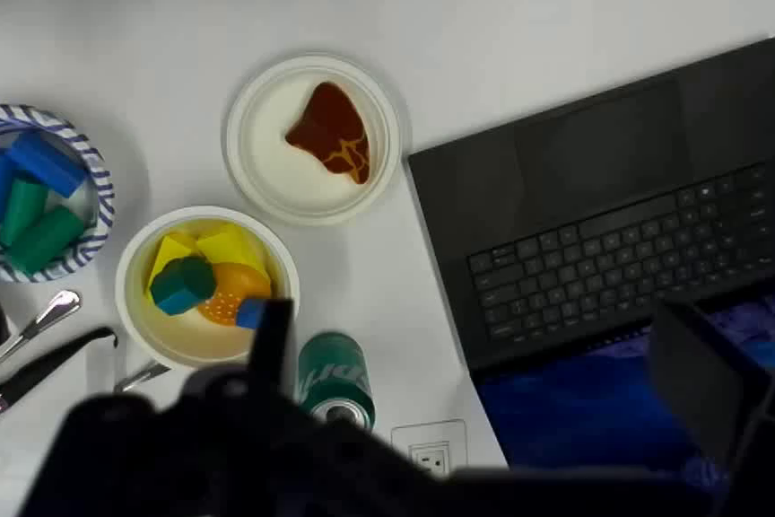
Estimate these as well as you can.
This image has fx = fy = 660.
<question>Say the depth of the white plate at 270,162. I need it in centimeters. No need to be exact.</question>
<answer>59 centimeters</answer>
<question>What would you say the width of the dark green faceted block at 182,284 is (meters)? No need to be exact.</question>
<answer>0.06 meters</answer>
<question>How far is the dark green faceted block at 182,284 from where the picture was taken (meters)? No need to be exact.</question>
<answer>0.55 meters</answer>
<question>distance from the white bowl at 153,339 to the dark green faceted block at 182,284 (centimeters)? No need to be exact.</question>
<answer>7 centimeters</answer>
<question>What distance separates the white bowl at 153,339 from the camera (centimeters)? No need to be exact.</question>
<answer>58 centimeters</answer>
